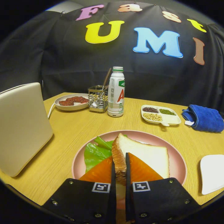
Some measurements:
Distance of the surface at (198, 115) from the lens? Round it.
29 centimeters
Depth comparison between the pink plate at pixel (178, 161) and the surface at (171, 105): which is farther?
the surface at (171, 105)
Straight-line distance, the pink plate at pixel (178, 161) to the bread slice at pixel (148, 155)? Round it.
8 centimeters
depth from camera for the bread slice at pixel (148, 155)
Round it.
14 centimeters
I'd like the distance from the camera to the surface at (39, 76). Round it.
79 centimeters
